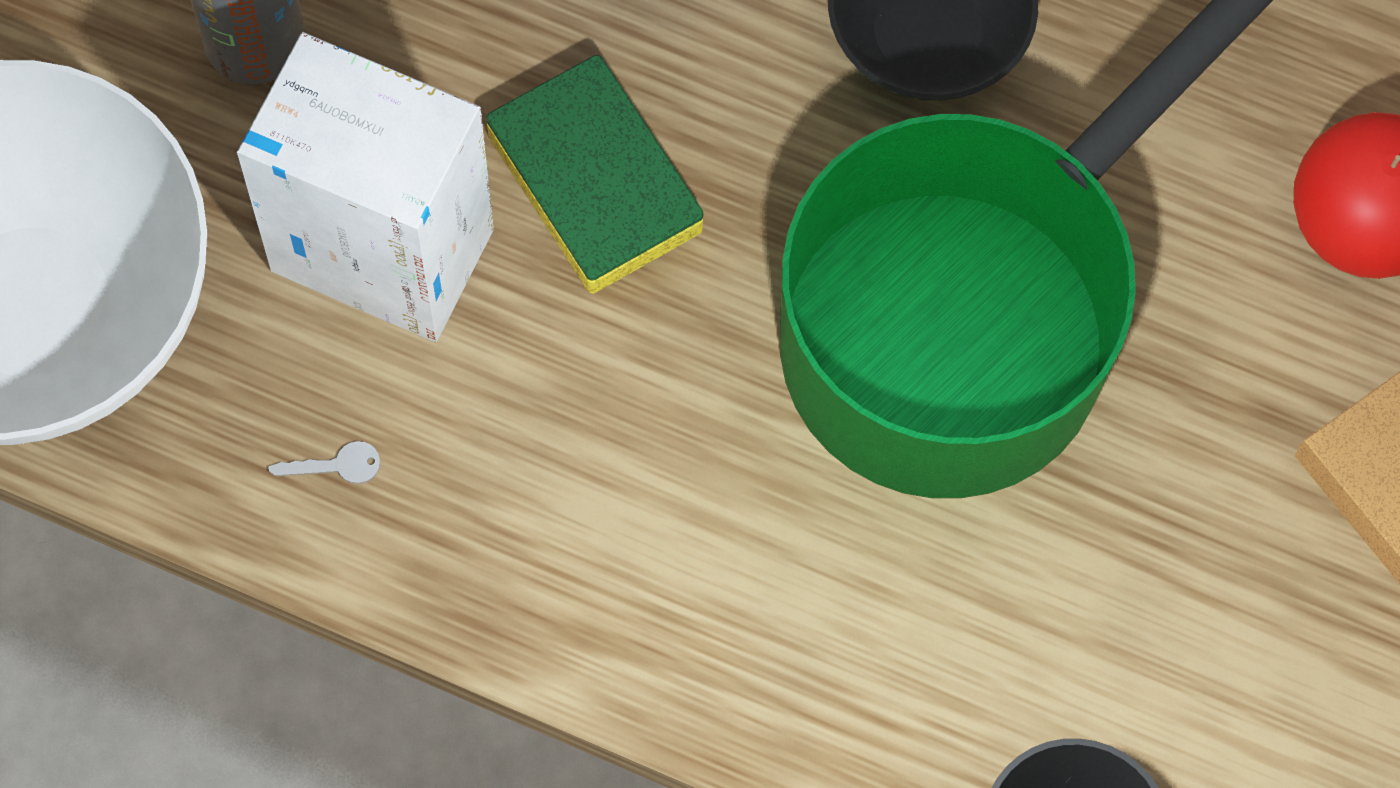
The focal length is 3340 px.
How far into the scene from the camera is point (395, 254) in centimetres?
158.9

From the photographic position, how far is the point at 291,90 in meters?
1.563

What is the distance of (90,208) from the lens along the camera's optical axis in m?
1.698

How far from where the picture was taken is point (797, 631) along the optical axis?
1.642m

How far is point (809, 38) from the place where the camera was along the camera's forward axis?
1.747 meters

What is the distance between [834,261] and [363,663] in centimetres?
98.2

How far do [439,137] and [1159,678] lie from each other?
0.440 metres

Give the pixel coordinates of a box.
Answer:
[369, 186]

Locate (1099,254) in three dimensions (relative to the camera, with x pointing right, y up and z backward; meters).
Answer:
(0.198, 0.069, -1.657)

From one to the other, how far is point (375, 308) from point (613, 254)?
0.123m

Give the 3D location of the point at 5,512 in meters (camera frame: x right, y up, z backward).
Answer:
(-0.545, -0.093, -2.620)

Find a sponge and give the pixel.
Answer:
[595, 173]

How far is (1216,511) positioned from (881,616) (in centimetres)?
17.7

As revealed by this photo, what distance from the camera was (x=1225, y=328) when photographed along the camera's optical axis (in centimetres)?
169.8

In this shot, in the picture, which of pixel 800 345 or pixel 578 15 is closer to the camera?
pixel 800 345

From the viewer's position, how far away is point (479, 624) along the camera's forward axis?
164.0 centimetres

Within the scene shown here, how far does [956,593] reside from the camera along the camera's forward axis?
1.650m

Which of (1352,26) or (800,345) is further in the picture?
(1352,26)
